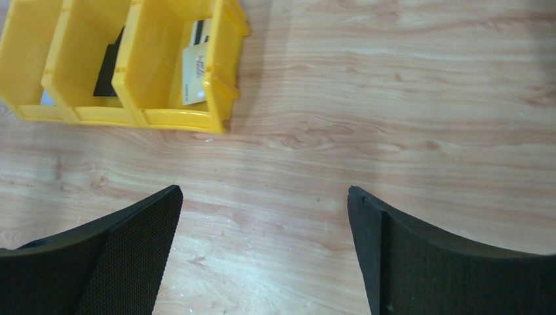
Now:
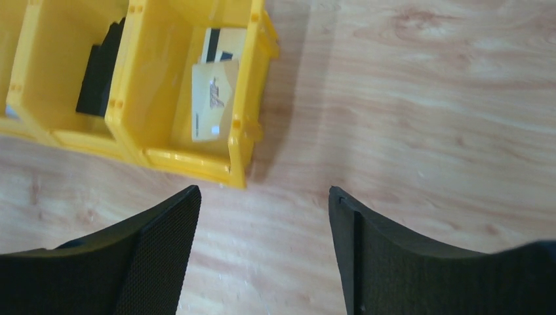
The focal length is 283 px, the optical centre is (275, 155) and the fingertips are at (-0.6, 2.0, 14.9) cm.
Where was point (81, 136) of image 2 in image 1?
[96, 107]
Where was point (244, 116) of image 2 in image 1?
[214, 62]
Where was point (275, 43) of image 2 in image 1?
[245, 23]
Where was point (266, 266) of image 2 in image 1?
[246, 203]
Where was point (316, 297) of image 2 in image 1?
[288, 224]
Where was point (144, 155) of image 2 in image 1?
[143, 113]
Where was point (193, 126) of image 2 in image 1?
[183, 94]
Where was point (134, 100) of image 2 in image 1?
[134, 68]
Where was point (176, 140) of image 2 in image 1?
[172, 107]
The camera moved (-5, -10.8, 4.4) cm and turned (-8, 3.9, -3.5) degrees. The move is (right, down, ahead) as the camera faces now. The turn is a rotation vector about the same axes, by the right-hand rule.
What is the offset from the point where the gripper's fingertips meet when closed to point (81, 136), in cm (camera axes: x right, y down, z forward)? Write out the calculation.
Same point in image 1: (96, 107)
Lens distortion: small
With the camera's turn undone = (96, 107) rotated by (8, -3.9, 3.5) degrees = (65, 49)
Disparity in y = 49 - 136 = -87 px
Pixels from centre = 49 - 155 = -106 px
Depth = (focal length × move down - pixels from centre × move ahead) / disparity = (283 × (-10.8) - (-106) × 4.4) / (-87) = (-3056.4 - (-466.4)) / (-87) = -2590 / (-87) = 29.8 cm
Right of the camera ≈ -20.7 cm
Down from the camera ≈ -2.0 cm
From the fingertips = (right, down, depth) - fingertips = (-20.7, -2.0, 29.8) - (-0.6, 2.0, 14.9) = (-20.1, -4.0, 14.9) cm
If I closed now, would that point be between the fingertips? no
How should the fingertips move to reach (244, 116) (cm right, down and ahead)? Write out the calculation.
Same point in image 1: (214, 62)
Lens distortion: small
With the camera's turn undone = (214, 62) rotated by (8, -3.9, 3.5) degrees = (197, 9)
Disparity in y = 9 - 116 = -107 px
Pixels from centre = 9 - 155 = -146 px
Depth = (focal length × move down - pixels from centre × move ahead) / disparity = (283 × (-10.8) - (-146) × 4.4) / (-107) = (-3056.4 - (-642.4)) / (-107) = -2414 / (-107) = 22.6 cm
Right of the camera = (x - centre x) × depth / focal length = (244 - 275) × 22.6 / 283 = -2.5 cm
Down from the camera = (y - centre y) × depth / focal length = (116 - 155) × 22.6 / 283 = -3.1 cm
From the fingertips = (right, down, depth) - fingertips = (-2.5, -3.1, 22.6) - (-0.6, 2.0, 14.9) = (-1.9, -5.1, 7.7) cm
If I closed now, would that point be between the fingertips? no
